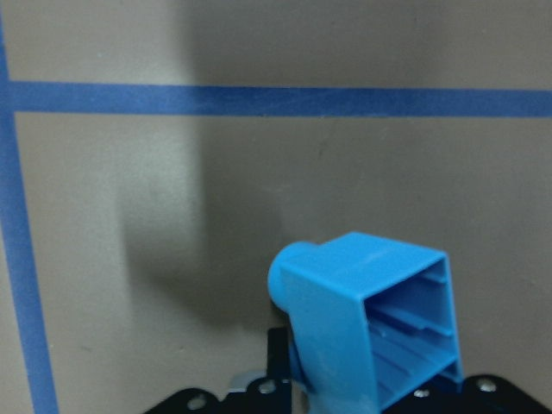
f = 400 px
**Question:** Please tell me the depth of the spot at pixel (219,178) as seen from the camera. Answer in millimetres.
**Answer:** 145 mm

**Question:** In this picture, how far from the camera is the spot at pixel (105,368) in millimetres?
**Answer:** 160 mm

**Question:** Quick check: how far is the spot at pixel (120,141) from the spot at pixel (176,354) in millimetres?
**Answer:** 87 mm

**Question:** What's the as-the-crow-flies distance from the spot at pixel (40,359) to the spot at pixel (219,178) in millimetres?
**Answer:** 101 mm

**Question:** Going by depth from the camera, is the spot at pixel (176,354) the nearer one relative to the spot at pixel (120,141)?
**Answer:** No

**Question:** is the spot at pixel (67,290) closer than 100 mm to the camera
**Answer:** No

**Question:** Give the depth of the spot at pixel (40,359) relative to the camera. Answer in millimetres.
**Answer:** 156 mm

